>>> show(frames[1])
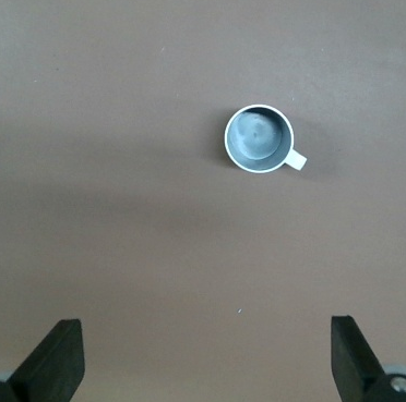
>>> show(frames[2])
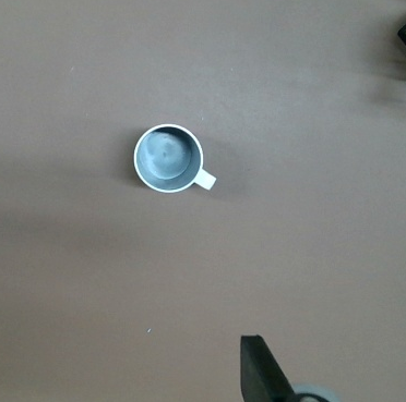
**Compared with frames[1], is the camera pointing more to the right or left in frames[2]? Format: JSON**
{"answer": "right"}

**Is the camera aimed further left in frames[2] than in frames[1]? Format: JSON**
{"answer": "no"}

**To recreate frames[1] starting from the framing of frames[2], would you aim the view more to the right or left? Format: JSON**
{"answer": "left"}

